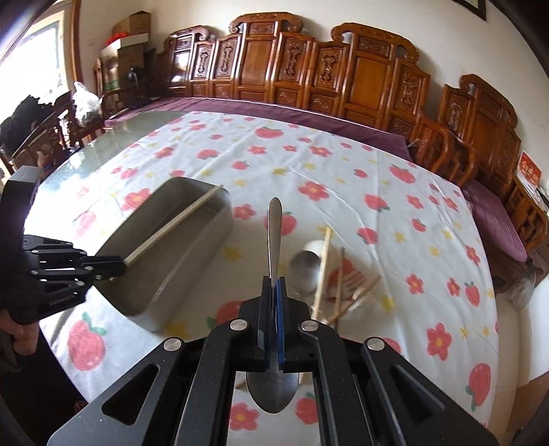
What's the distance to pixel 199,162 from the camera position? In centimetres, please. 43.3 centimetres
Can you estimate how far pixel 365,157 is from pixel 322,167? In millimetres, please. 159 millimetres
